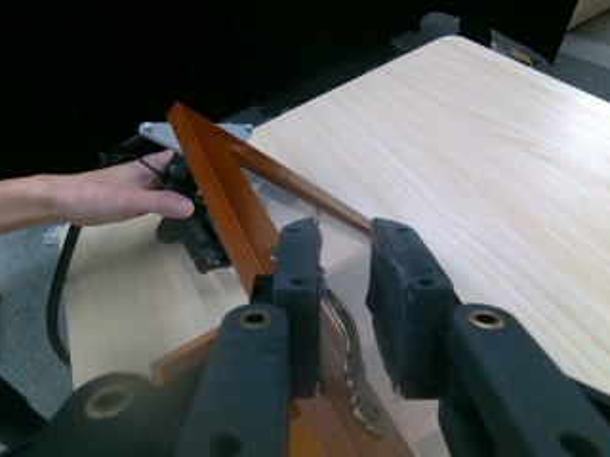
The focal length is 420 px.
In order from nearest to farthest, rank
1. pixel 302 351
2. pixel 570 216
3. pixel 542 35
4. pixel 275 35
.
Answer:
1. pixel 302 351
2. pixel 570 216
3. pixel 275 35
4. pixel 542 35

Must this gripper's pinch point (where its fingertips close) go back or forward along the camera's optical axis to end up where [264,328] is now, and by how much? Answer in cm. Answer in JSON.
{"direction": "back", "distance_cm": 4.5}

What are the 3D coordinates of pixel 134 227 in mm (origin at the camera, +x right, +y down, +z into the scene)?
(-197, -1, 479)

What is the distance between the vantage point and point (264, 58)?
0.986 m

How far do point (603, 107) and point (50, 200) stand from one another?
21.75 inches

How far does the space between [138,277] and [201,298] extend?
0.276 ft

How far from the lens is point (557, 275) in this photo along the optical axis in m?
0.329

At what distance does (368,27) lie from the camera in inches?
42.91

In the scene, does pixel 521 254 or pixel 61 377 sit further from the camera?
pixel 61 377

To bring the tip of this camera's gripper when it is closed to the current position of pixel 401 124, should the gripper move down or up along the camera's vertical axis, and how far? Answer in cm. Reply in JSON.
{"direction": "up", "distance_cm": 13.0}

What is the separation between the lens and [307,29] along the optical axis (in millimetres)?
1000

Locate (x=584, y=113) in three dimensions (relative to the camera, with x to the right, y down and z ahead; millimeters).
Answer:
(298, -123, 437)

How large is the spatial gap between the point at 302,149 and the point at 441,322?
0.443 metres

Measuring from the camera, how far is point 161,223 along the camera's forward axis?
44.2 cm

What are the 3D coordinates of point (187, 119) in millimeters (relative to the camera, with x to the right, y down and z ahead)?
(-64, -59, 225)

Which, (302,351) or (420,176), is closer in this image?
(302,351)

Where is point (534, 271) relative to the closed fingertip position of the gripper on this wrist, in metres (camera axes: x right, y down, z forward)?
(0.178, 0.029, 0.223)

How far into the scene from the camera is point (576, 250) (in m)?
0.339

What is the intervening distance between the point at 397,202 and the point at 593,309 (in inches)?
7.35

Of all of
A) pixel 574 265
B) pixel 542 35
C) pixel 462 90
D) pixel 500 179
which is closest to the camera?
pixel 574 265

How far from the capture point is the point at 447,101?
0.501 m

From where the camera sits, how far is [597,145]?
40.5 cm

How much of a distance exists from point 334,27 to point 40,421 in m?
0.998

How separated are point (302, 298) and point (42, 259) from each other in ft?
5.712

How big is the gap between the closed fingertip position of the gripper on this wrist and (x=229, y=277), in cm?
30.2

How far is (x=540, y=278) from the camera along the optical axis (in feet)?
1.083
